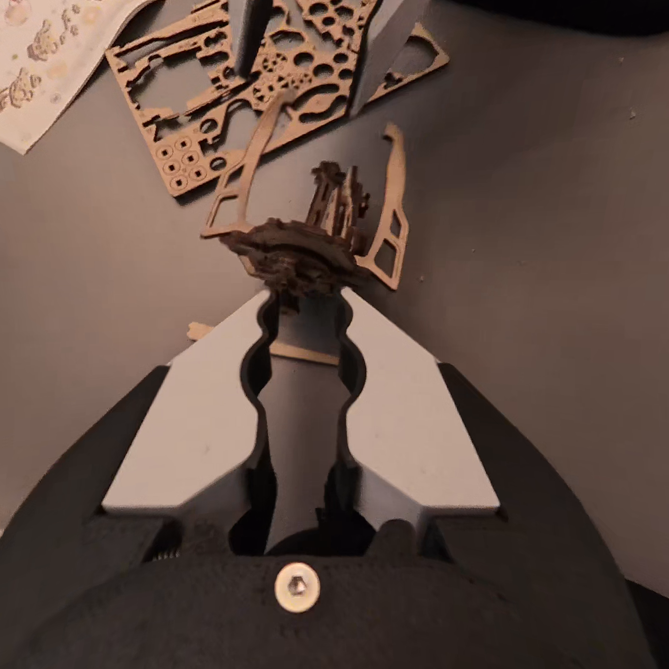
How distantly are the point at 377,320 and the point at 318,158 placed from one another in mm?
140

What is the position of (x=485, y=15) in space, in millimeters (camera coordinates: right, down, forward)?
(91, -196, 233)

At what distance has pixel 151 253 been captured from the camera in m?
0.20

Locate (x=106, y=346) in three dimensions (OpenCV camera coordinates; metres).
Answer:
(-0.120, 0.006, 0.189)

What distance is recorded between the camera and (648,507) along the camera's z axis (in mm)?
161

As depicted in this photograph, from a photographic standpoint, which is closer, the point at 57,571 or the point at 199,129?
the point at 57,571

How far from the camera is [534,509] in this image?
6.6 centimetres

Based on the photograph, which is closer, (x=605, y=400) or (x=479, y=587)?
(x=479, y=587)

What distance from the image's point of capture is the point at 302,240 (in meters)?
0.13

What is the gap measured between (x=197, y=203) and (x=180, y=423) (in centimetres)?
16.9

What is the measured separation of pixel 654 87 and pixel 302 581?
289 mm

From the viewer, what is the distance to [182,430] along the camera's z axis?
0.249ft

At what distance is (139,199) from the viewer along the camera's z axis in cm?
21.2

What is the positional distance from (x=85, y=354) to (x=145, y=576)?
175mm

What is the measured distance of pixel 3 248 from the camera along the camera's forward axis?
8.20 inches

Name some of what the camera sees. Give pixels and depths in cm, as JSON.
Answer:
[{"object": "open instruction booklet", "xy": [54, 20], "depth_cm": 24.5}, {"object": "loose stick", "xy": [297, 354], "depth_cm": 18.0}]

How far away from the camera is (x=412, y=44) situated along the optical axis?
9.05 inches
